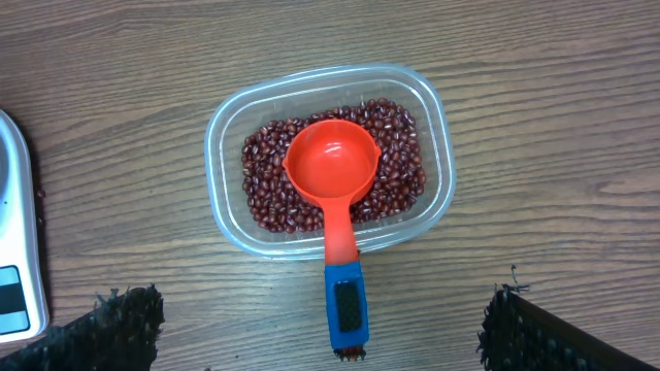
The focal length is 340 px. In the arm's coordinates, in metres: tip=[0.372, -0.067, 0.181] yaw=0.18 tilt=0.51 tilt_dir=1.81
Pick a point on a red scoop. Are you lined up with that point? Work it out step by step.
Red scoop: at (332, 169)
Going straight down, the gripper lands at: (333, 257)
Error right in the picture ~ -0.003 m
Error up in the picture ~ 0.058 m
Picture right, in the arm's axes = (cos(yaw), sin(yaw)) = (cos(0.18), sin(0.18)) = (0.984, 0.179)
Picture up, in the arm's axes = (-sin(yaw), cos(yaw)) = (-0.179, 0.984)
Move = error right * picture right + error up * picture up = -0.003 * (0.984, 0.179) + 0.058 * (-0.179, 0.984) = (-0.013, 0.057) m
New position = tip + move = (0.372, -0.067) + (-0.013, 0.057) = (0.359, -0.010) m
Distance to move = sqrt((-0.013)**2 + 0.057**2) = 0.058 m
Lined up (within 0.02 m)? 0.058 >= 0.02, so no
